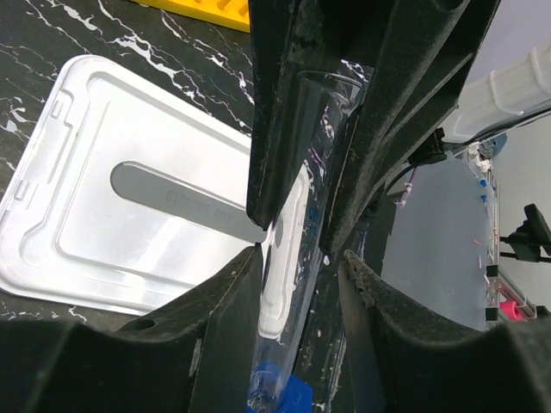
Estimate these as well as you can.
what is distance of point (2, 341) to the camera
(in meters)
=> 0.035 meters
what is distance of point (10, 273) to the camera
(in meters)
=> 0.269 meters
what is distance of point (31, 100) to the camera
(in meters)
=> 0.316 meters
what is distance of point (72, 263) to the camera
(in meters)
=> 0.296 meters
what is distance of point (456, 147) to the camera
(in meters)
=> 0.520 meters
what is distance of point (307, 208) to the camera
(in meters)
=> 0.124 meters
